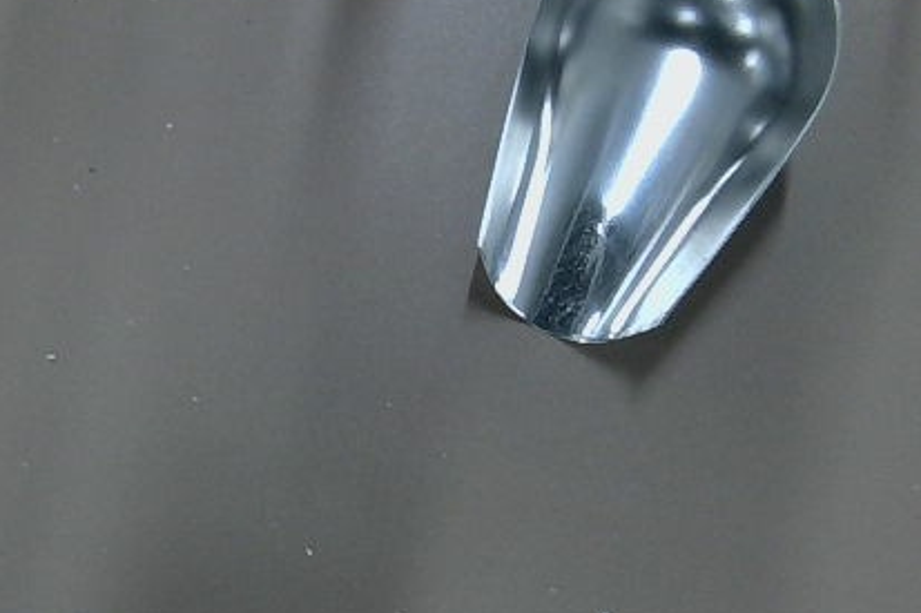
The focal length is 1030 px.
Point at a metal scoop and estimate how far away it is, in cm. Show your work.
Pixel: (679, 61)
Opposite edges: (537, 9), (776, 168)
Span in the image = √((776 - 537)² + (168 - 9)²) = 287 px
True span ≈ 9.4 cm
Depth = focal length × true span / span in the image = 1030 × 9.4 / 287 = 33.7 cm
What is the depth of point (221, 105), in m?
0.385
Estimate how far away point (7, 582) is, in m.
0.366
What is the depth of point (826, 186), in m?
0.365
